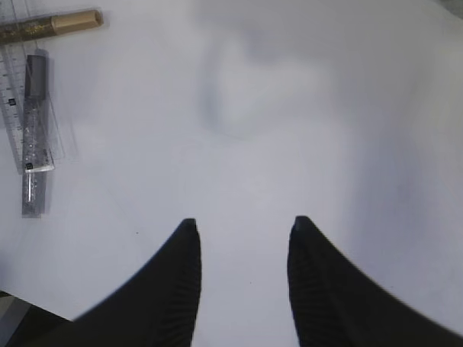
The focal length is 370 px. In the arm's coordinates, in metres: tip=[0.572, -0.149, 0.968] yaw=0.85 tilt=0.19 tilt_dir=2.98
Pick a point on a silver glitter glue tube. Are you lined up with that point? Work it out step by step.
Silver glitter glue tube: at (34, 114)
Spot straight below the gripper: (261, 125)
Offset right in the image ~ -0.174 m
Offset up in the image ~ 0.007 m
Image right, in the arm's axes = (cos(yaw), sin(yaw)) = (cos(0.85), sin(0.85)) = (0.660, 0.751)
Image up, in the arm's axes = (-sin(yaw), cos(yaw)) = (-0.751, 0.660)
Move = offset right * image right + offset up * image up = -0.174 * (0.660, 0.751) + 0.007 * (-0.751, 0.660) = (-0.120, -0.126) m
Target = tip + move = (0.572, -0.149) + (-0.120, -0.126) = (0.452, -0.275) m
Distance to move = sqrt((-0.120)**2 + (-0.126)**2) = 0.174 m
Lined up (within 0.02 m)? 0.174 >= 0.02, so no
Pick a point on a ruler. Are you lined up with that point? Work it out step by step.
Ruler: at (12, 53)
Spot straight below the gripper: (261, 125)
Offset right in the image ~ -0.189 m
Offset up in the image ~ 0.053 m
Image right, in the arm's axes = (cos(yaw), sin(yaw)) = (cos(0.85), sin(0.85)) = (0.660, 0.751)
Image up, in the arm's axes = (-sin(yaw), cos(yaw)) = (-0.751, 0.660)
Move = offset right * image right + offset up * image up = -0.189 * (0.660, 0.751) + 0.053 * (-0.751, 0.660) = (-0.165, -0.107) m
Target = tip + move = (0.572, -0.149) + (-0.165, -0.107) = (0.407, -0.256) m
Distance to move = sqrt((-0.165)**2 + (-0.107)**2) = 0.197 m
Lined up (within 0.02 m)? 0.197 >= 0.02, so no
